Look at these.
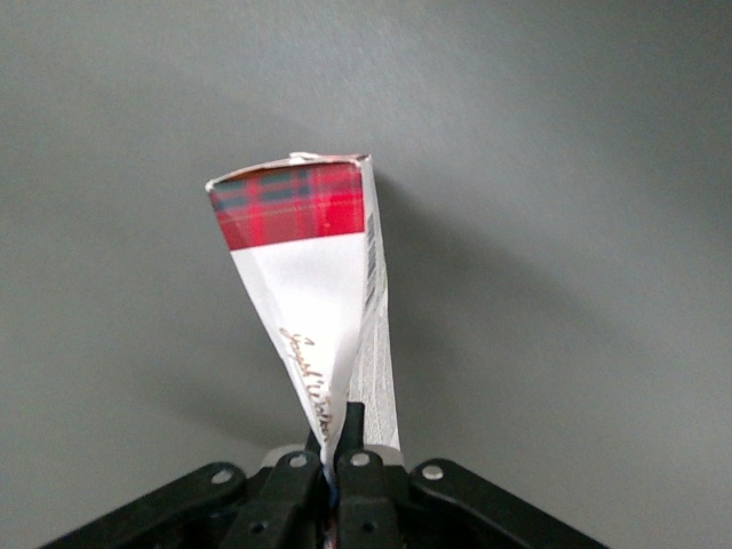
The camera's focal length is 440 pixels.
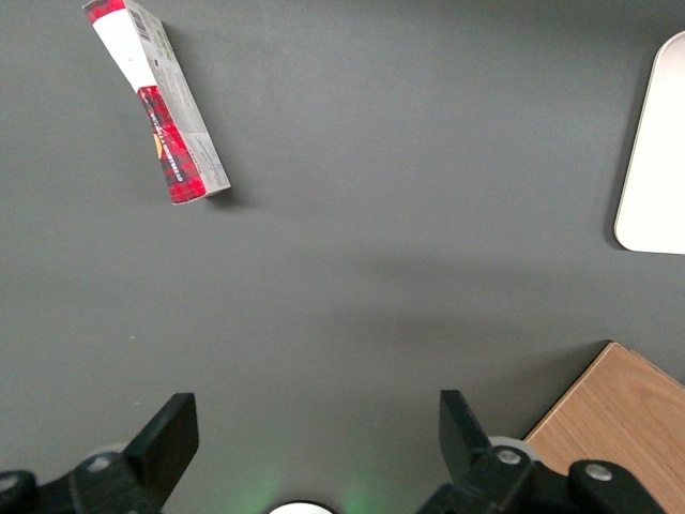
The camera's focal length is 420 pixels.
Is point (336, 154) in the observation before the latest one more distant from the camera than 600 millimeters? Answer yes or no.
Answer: no
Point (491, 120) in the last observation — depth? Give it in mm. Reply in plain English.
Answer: Approximately 519 millimeters.
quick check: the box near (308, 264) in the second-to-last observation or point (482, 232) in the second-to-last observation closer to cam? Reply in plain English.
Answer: The box near (308, 264) in the second-to-last observation sits closer.
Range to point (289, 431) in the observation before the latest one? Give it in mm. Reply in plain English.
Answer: It's roughly 307 millimeters from the lens.
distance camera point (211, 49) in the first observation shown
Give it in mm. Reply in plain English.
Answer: Roughly 241 millimeters from the viewpoint.
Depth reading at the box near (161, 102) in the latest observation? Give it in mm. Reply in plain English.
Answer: Somewhere near 430 millimeters.
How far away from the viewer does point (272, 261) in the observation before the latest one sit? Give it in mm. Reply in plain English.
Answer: The camera is 125 millimeters from point (272, 261) in the observation before the latest one.
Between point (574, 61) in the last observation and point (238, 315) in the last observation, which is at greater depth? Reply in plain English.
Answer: Point (238, 315) in the last observation, it's more distant.
